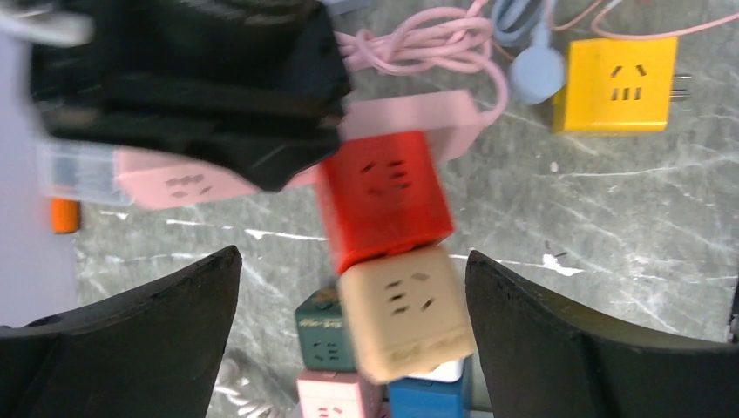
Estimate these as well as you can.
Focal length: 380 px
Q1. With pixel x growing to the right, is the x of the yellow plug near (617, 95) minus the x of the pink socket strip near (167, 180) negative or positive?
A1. positive

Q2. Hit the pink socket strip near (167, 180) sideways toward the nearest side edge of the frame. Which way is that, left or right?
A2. left

